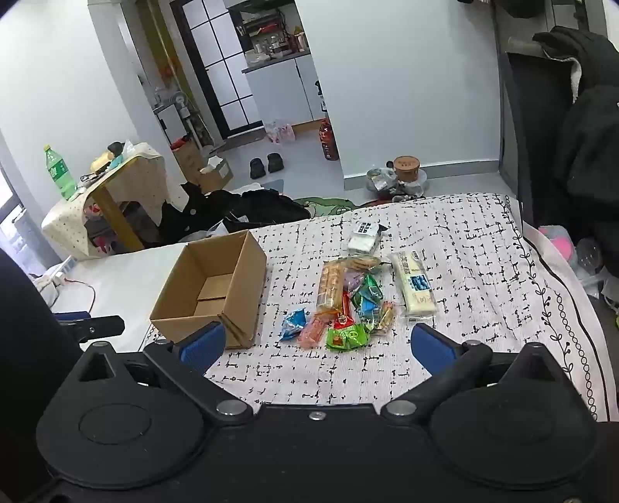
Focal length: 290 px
Query: What is the true 3D distance from the spot at pixel (123, 232) to the spot at pixel (512, 283)?
Result: 1.346m.
Query: What is the true 3D distance from the spot at pixel (406, 174) to the spot at pixel (261, 35)?
Result: 2.273m.
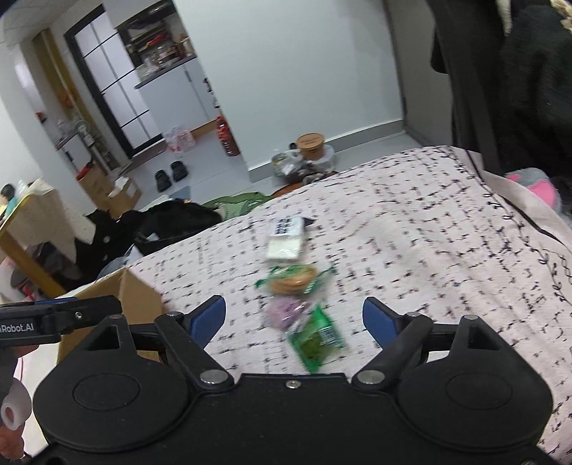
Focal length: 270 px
Query: What is the true 3D distance from the spot at pixel (432, 193) to the spot at pixel (317, 48)?
Result: 1.084m.
Query: What is the true 3D distance from the spot at pixel (246, 210) to the spot at pixel (111, 309)?
Result: 1.139m.
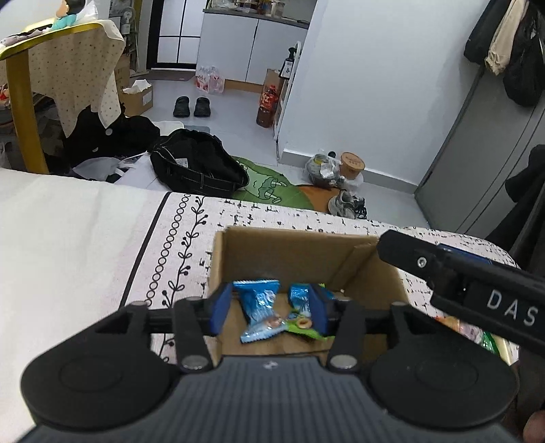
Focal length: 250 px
Query: What is the true 3D distance from the spot at pixel (405, 257) to the spot at pixel (187, 331)?
Result: 0.100m.
Query: What is the true 3D distance from the spot at pixel (364, 187) to the spot at pixel (75, 143)?
Result: 1.521m.
